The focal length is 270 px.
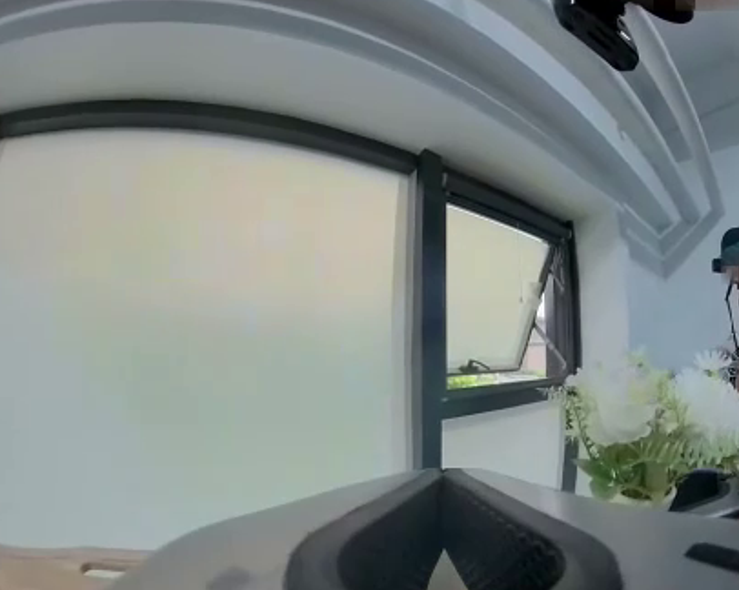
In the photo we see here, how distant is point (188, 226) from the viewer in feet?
2.428

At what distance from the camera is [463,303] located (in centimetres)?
113.0

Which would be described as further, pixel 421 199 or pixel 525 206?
pixel 525 206

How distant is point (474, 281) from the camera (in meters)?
1.161

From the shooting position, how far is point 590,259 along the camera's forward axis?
3.628 feet

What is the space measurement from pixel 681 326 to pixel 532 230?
149.7cm

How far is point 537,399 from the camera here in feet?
3.196

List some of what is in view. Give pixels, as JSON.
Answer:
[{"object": "tall dark-framed frosted windows", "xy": [175, 343]}]

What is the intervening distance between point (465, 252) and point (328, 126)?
71.7cm

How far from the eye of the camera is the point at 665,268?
1332 millimetres

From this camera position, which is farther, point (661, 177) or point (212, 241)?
point (661, 177)

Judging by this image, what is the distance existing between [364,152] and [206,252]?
571mm

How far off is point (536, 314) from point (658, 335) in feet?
2.989

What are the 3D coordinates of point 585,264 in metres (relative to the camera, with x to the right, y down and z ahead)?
(1.073, -0.189, 1.131)

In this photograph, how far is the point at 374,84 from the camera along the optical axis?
2.214ft

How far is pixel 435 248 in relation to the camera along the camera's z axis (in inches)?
34.93

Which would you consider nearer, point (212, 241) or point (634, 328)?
point (212, 241)

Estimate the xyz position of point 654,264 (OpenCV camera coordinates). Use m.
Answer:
(1.892, -0.287, 1.263)
